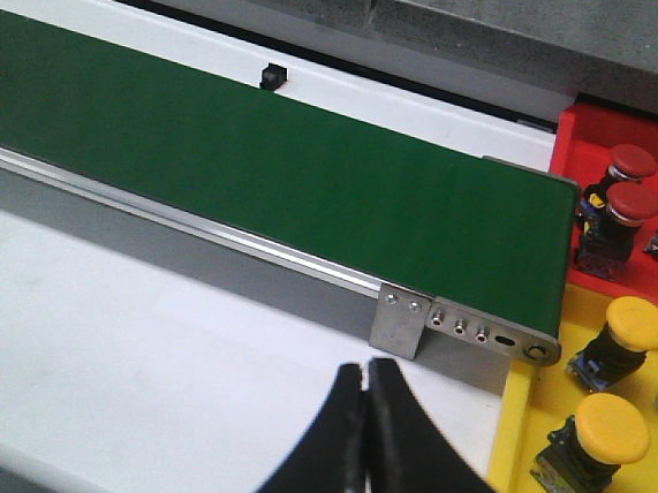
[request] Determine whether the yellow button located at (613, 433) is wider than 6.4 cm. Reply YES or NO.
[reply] NO
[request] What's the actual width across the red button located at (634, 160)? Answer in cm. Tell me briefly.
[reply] The real width of the red button located at (634, 160) is roughly 3 cm.
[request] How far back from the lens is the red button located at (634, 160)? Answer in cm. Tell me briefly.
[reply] In camera coordinates, the red button located at (634, 160) has a depth of 45 cm.
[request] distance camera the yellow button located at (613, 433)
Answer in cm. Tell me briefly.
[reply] The estimated depth of the yellow button located at (613, 433) from the camera is 29 cm.
